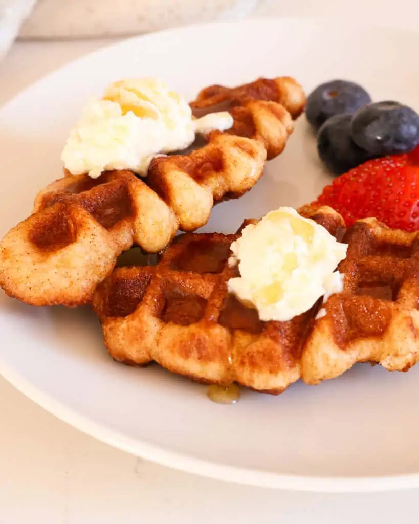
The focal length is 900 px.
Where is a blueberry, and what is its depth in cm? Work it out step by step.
Pixel: (334, 101)
Edges: (305, 111), (365, 89)
Span in pixels = sqrt((365 - 305)**2 + (111 - 89)**2) = 64 px
True span ~ 1.8 cm
Depth = focal length * true span / span in pixels = 900 * 1.8 / 64 = 25.3 cm
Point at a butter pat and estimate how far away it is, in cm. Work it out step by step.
Pixel: (133, 128)
Edges: (64, 148), (226, 112)
Span in pixels = sqrt((226 - 64)**2 + (148 - 112)**2) = 166 px
True span ~ 3.8 cm
Depth = focal length * true span / span in pixels = 900 * 3.8 / 166 = 20.6 cm
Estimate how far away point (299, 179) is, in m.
0.248
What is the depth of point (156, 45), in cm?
28.8
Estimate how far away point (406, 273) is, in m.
0.190
